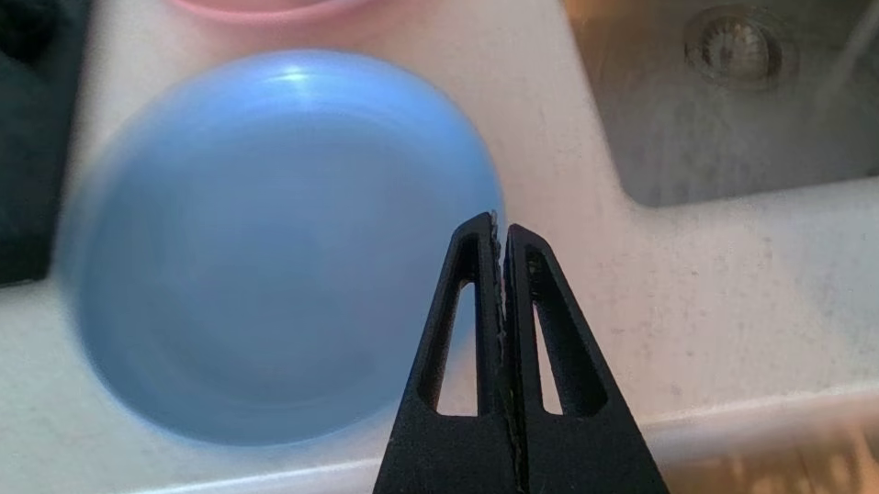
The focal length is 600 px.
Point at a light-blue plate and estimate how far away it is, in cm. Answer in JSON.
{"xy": [269, 207], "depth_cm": 30.6}
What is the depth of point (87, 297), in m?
0.276
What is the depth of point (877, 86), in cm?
61.1
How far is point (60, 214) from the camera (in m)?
0.313
